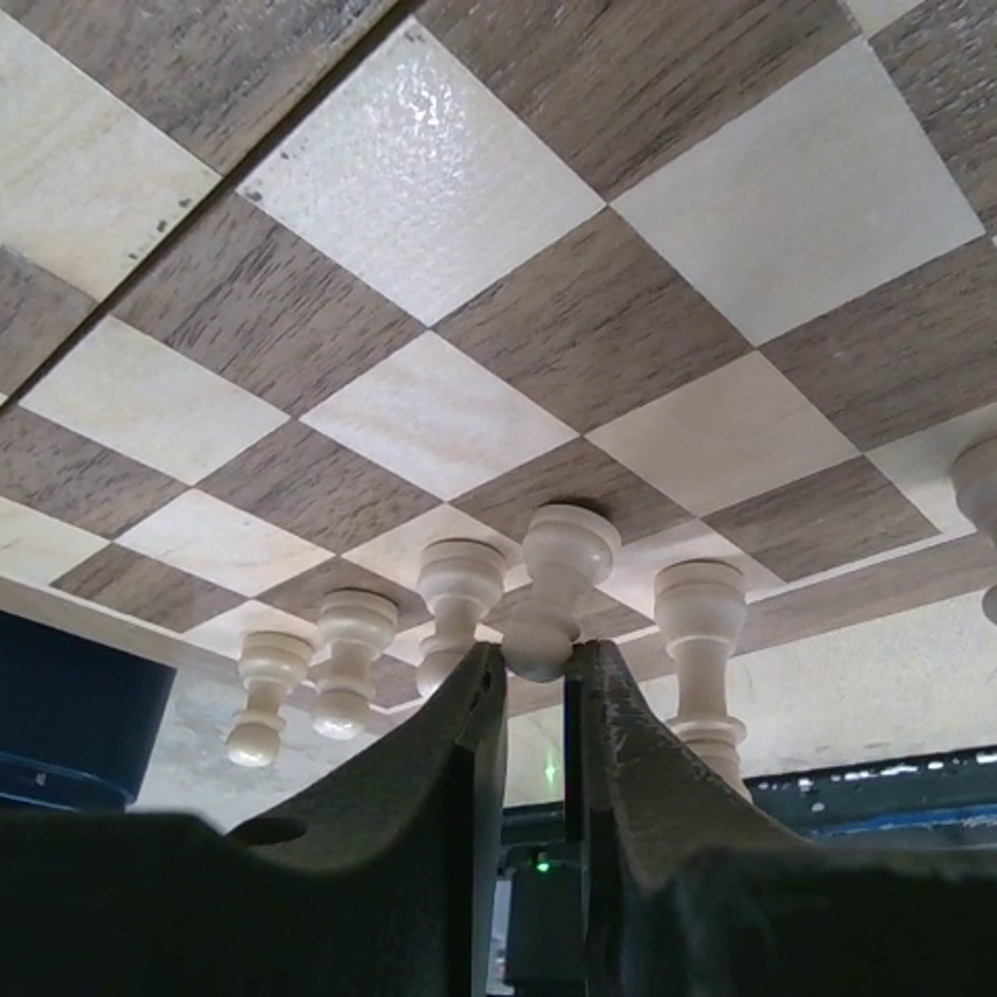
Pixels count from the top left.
Operator: What's the horizontal offset of the pale pawn at x=356, y=622 from the tool tip in this view? Answer in a sentence.
Robot: My estimate is 4.1 centimetres left.
Operator: How far does the TCP still need to travel forward to reach the level of the pale pawn at x=356, y=622? Tell me briefly.
Robot: Around 2.2 centimetres to go.
